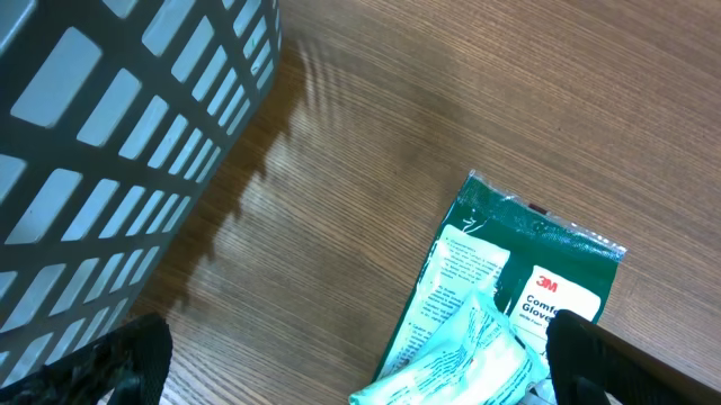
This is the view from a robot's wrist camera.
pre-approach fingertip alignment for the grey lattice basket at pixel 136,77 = 7.5 centimeters left, 5.7 centimeters up.
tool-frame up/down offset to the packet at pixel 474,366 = 11.9 centimeters down.
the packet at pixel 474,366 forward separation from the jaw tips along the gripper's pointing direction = 8.8 centimeters.
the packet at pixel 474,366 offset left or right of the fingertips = 7.1 centimeters right.
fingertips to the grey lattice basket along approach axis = 5.7 centimeters.
